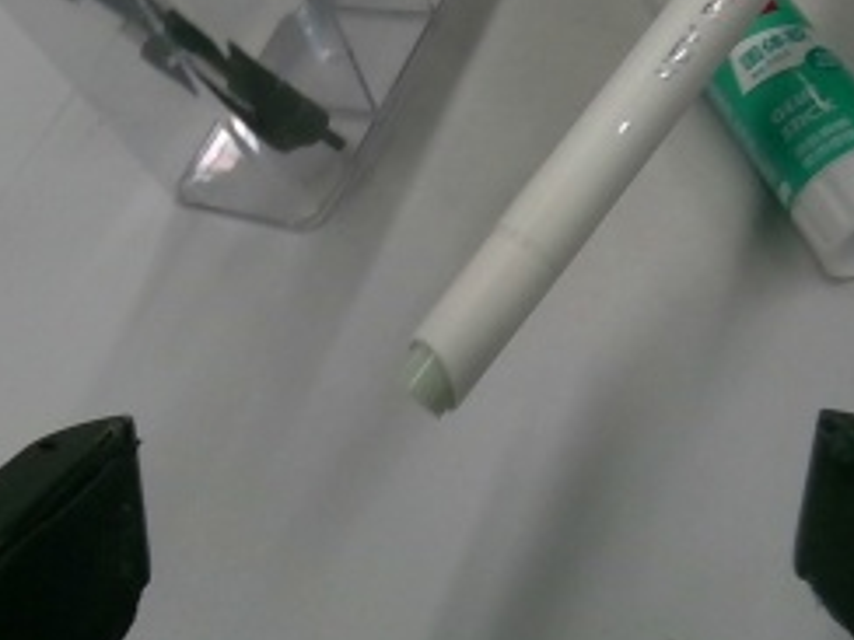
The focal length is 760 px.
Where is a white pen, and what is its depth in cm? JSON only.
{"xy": [579, 180], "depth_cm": 11.4}
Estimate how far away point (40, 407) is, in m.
0.222
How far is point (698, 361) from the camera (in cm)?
16.7
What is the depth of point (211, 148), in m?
0.217
